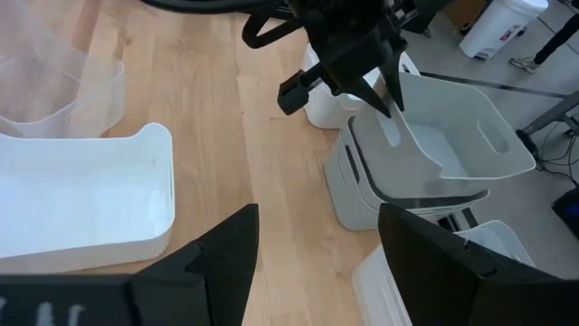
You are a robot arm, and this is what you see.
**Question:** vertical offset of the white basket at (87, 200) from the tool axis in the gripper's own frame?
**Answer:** The gripper should go 9.9 cm down.

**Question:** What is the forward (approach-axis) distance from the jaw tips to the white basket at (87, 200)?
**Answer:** Approx. 20.2 cm.

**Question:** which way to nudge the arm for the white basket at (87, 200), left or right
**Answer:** My answer: left.

